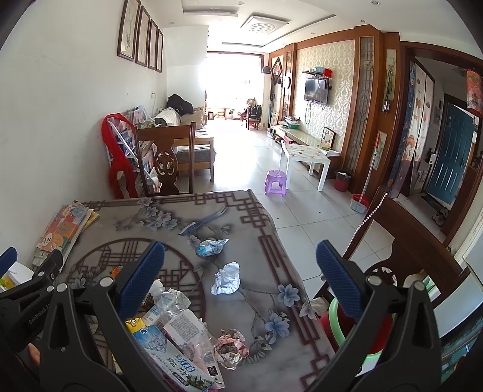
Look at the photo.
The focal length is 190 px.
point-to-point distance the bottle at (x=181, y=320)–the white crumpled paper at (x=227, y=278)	0.16 metres
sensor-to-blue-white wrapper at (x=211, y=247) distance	0.46 metres
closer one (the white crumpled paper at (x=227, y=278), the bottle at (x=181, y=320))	the bottle
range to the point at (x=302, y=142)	2.96 metres
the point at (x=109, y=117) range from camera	0.99 metres
